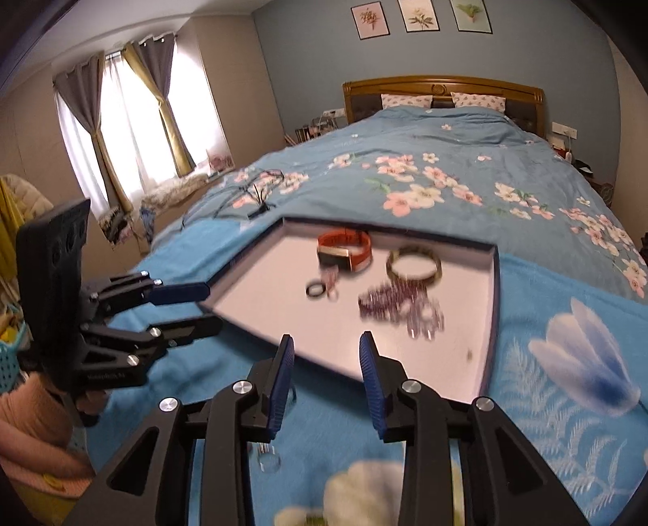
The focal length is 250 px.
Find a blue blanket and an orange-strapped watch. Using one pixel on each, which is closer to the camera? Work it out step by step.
Blue blanket: pixel (343, 479), depth: about 12.7 cm
Orange-strapped watch: pixel (331, 253), depth: about 27.7 cm
Depths: 12.7 < 27.7
Closer to the camera: blue blanket
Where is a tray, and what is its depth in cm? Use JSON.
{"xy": [259, 289], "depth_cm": 29.3}
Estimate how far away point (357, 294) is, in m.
0.253
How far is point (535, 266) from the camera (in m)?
0.211
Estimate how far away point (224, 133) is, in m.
2.030
